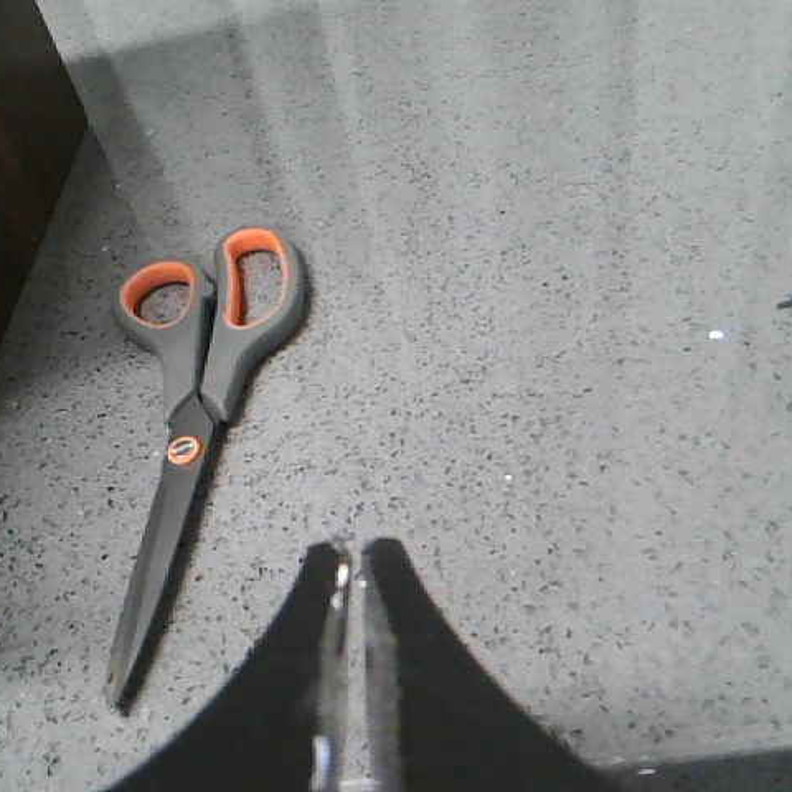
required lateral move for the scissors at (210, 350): Left
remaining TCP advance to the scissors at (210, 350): 17.9 centimetres
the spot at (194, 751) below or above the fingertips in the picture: Below
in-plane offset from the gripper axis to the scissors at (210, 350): Left 5.0 centimetres; down 2.2 centimetres
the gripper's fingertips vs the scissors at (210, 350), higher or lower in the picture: Lower
